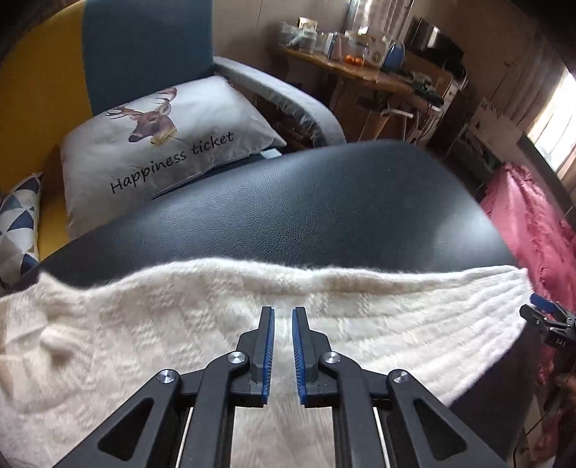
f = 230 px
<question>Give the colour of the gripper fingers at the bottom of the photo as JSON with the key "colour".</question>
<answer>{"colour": "black"}</answer>
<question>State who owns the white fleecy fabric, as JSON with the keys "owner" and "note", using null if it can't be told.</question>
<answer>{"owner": null, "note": "The photo doesn't show who owns the fabric."}</answer>
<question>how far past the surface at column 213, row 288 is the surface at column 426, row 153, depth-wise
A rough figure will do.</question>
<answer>Just about 25cm.</answer>
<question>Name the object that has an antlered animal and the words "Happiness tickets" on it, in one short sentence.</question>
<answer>It is a pillow.</answer>
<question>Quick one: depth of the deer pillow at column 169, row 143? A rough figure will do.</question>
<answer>The camera is 40cm from the deer pillow at column 169, row 143.</answer>
